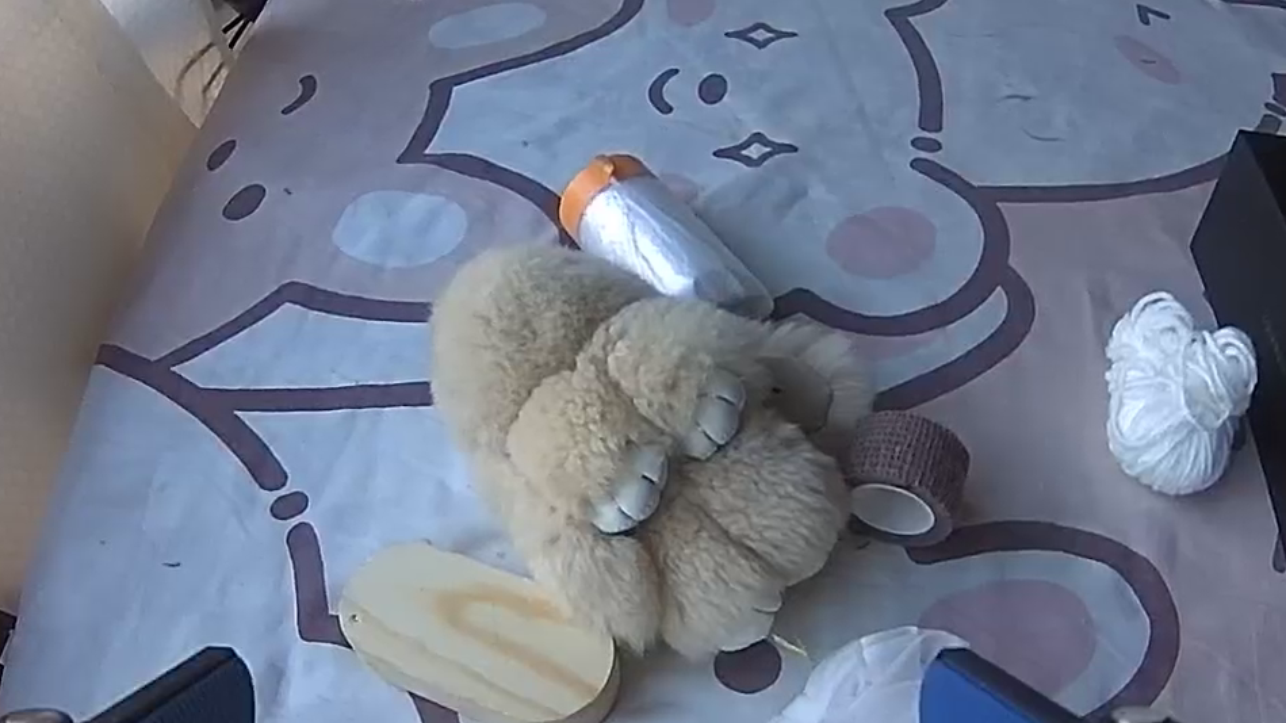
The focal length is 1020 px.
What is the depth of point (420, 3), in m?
0.560
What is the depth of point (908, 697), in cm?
25.5
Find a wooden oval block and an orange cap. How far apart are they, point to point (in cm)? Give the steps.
Wooden oval block: at (450, 628), depth ≈ 31.0 cm
Orange cap: at (600, 169), depth ≈ 39.1 cm
Difference across the image ≈ 17.1 cm
Depth difference = 39.1 − 31.0 = 8.1 cm
Total distance = √(difference across the image² + depth difference²) = √(17.1² + 8.1²) = 18.9 cm
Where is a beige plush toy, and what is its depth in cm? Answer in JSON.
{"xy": [653, 446], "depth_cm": 29.2}
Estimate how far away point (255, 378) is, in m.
0.411
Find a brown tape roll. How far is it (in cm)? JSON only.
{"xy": [908, 470], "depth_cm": 30.0}
